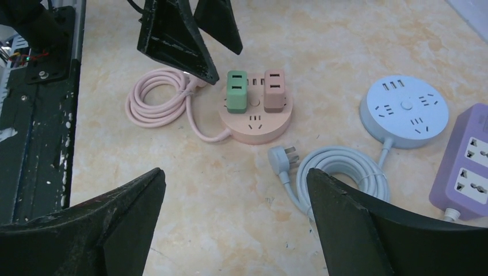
If the image were spun a whole turn in its own plane, would the purple power strip seen at (460,188) lie to the left or right of the green plug seen at (236,103)?

right

After rotating this photo by 180 degrees, is the purple power strip seen at (460,188) to the right or left of the green plug seen at (236,103)?

left

